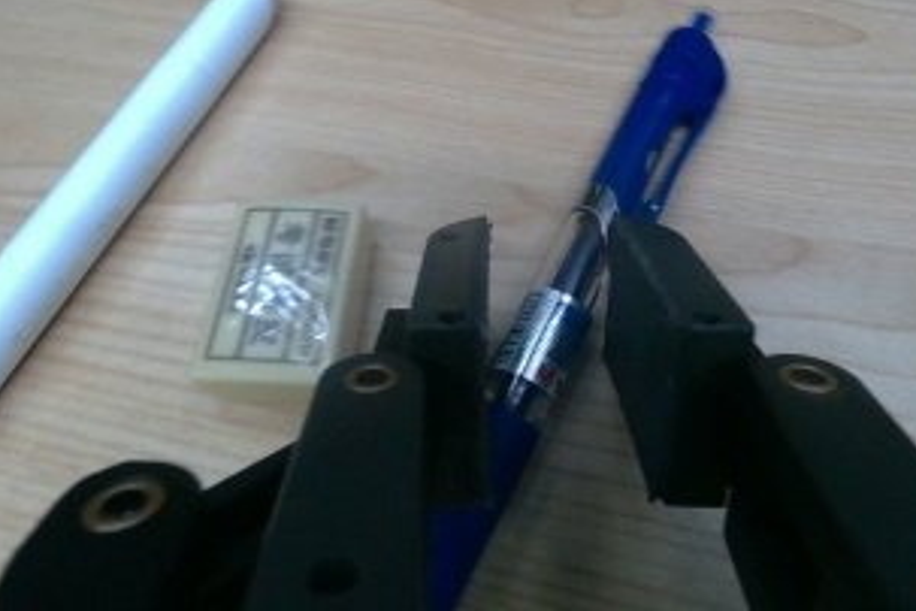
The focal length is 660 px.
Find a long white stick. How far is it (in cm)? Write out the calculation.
Location: (104, 173)
Opposite edges: (7, 246), (70, 293)
Size in the image = sqrt((70 - 7)**2 + (293 - 246)**2) = 79 px
True size ~ 1.3 cm
Distance from the camera = focal length * true size / size in the image = 660 * 1.3 / 79 = 10.9 cm
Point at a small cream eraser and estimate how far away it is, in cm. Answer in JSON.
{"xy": [285, 294], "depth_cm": 10.4}
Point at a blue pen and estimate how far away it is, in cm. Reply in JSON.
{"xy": [663, 113], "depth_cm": 12.2}
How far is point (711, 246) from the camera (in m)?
0.119
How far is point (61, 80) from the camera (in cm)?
14.6
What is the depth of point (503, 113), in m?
0.137
